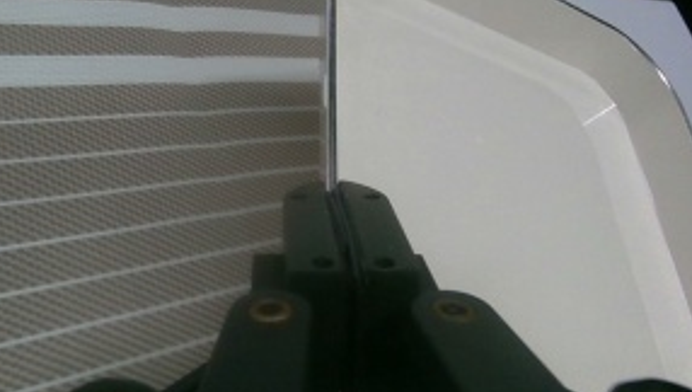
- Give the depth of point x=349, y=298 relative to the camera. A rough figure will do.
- The depth is 8 centimeters.
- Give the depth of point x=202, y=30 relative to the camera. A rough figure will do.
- The depth is 20 centimeters.
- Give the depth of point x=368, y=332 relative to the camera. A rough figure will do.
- The depth is 8 centimeters.
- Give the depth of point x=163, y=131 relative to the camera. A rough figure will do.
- The depth is 17 centimeters.
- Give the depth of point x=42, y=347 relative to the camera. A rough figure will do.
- The depth is 13 centimeters.
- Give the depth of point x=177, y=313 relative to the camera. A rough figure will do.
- The depth is 15 centimeters.
